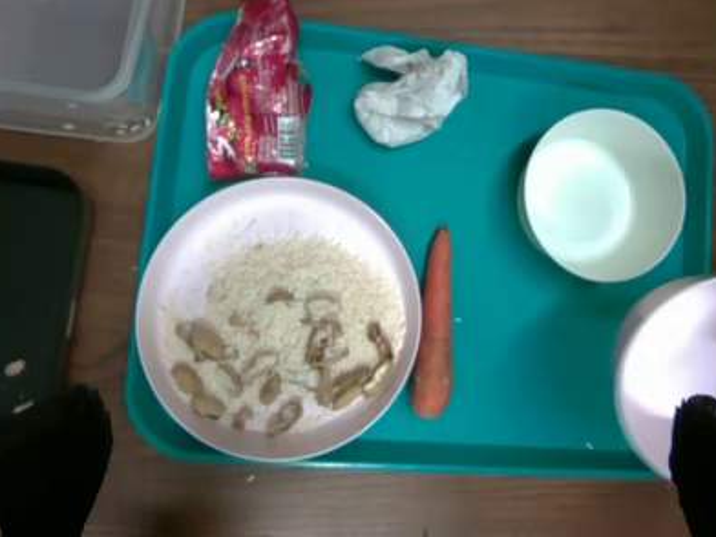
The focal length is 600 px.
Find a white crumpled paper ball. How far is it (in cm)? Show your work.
Position in the image: (410, 94)
Endpoints: (359, 94), (461, 101)
Span in the image = √((461 - 359)² + (101 - 94)²) = 102 px
Actual span ≈ 6.9 cm
Depth = focal length × actual span / span in the image = 600 × 6.9 / 102 = 40.6 cm
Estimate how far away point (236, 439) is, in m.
0.39
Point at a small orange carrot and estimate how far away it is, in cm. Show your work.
Position in the image: (433, 349)
Endpoints: (433, 232), (433, 417)
Span in the image = 417 - 232 = 185 px
Actual span ≈ 12.5 cm
Depth = focal length × actual span / span in the image = 600 × 12.5 / 185 = 40.5 cm
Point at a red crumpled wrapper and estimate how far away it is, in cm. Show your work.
Position in the image: (258, 81)
Endpoints: (211, 80), (302, 77)
Span in the image = √((302 - 211)² + (80 - 77)²) = 91 px
Actual span ≈ 6.0 cm
Depth = focal length × actual span / span in the image = 600 × 6.0 / 91 = 39.6 cm
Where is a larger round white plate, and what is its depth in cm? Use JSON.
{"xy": [172, 273], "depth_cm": 39.0}
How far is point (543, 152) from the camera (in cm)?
41.3
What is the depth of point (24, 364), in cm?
37.9
